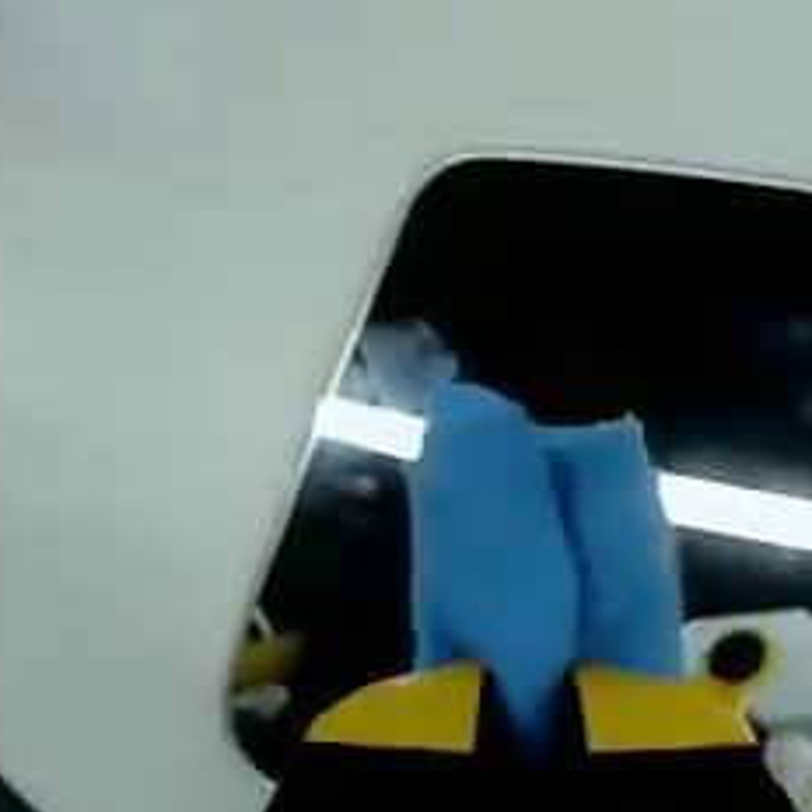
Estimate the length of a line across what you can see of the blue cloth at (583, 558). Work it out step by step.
True size: about 4.4 cm
Edges: (411, 558), (677, 558)
Size in the image = 677 - 411 = 266 px
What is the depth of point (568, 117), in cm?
18.8
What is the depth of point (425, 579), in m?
0.11
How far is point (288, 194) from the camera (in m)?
0.21
